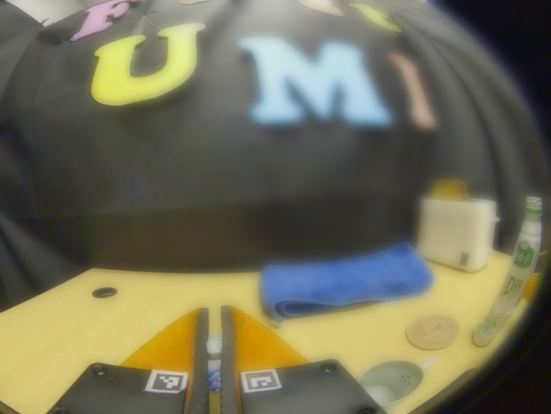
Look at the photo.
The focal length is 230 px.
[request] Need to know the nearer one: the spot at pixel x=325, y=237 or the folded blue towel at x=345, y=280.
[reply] the folded blue towel at x=345, y=280
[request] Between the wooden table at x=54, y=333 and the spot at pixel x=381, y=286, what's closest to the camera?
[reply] the wooden table at x=54, y=333
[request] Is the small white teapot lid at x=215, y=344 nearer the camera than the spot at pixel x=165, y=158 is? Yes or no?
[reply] yes
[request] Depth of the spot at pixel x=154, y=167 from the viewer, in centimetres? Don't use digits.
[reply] forty-eight centimetres
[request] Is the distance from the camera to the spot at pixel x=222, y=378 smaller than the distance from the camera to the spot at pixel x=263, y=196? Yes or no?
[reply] yes
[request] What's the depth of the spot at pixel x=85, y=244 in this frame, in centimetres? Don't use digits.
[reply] forty-six centimetres
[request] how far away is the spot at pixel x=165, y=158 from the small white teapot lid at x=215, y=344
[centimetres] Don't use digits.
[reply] forty-nine centimetres
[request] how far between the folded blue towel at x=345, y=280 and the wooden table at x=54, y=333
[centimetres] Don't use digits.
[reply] fifty centimetres
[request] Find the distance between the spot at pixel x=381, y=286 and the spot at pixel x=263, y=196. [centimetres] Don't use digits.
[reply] thirty-four centimetres
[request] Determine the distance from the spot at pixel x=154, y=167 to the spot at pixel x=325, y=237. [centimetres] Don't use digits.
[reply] forty-six centimetres
